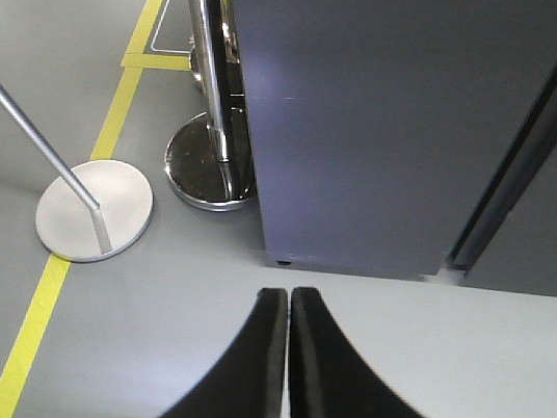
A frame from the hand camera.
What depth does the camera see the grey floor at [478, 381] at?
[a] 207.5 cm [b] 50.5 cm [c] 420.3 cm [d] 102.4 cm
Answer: [d]
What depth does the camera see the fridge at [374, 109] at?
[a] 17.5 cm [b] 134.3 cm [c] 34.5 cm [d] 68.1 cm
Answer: [d]
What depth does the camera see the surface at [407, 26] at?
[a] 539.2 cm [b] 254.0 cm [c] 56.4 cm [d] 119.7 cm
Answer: [c]
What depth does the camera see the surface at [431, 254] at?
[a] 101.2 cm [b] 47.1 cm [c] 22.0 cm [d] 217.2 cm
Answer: [a]
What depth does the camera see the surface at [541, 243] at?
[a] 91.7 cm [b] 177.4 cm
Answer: [a]
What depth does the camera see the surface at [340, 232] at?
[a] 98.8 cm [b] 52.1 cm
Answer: [a]
